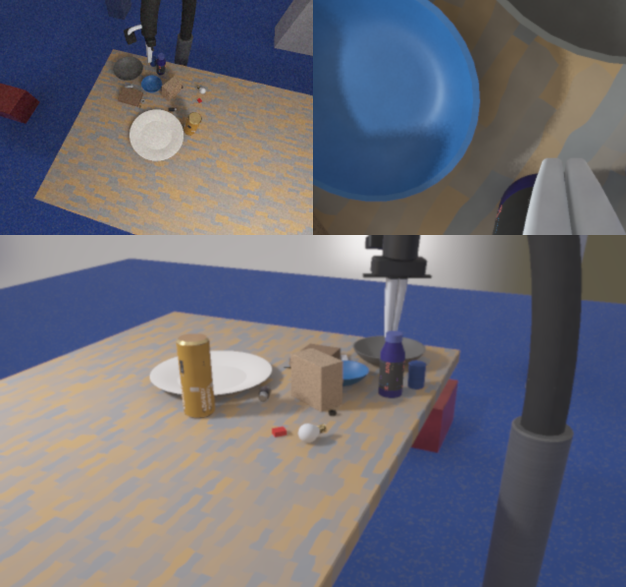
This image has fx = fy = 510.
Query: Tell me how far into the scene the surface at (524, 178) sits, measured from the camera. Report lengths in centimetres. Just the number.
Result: 25.3
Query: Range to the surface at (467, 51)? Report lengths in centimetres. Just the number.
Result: 21.5
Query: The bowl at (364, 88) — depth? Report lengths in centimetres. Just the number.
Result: 25.1
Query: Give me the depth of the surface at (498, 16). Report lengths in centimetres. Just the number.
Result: 23.4
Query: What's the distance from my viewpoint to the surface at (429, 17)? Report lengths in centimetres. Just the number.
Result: 22.1
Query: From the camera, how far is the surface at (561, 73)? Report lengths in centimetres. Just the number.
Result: 23.7
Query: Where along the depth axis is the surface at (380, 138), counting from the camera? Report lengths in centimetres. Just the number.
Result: 25.7
